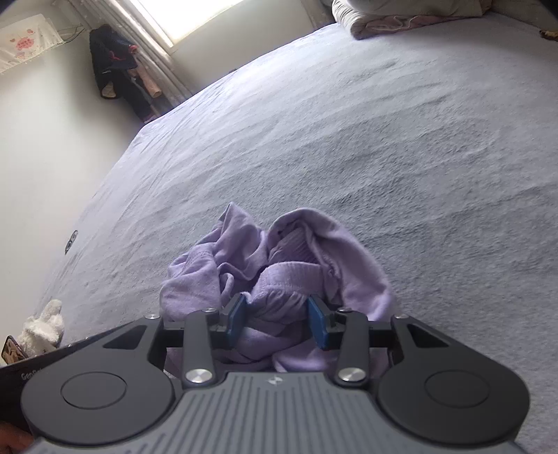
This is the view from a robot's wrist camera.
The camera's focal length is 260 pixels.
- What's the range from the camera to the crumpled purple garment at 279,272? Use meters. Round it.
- roughly 0.14 m
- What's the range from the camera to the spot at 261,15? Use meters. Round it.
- roughly 1.71 m
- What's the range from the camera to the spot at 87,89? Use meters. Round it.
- roughly 1.68 m
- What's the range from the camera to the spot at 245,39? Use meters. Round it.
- roughly 1.90 m
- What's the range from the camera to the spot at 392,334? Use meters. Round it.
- roughly 0.08 m
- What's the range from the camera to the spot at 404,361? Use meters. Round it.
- roughly 0.06 m
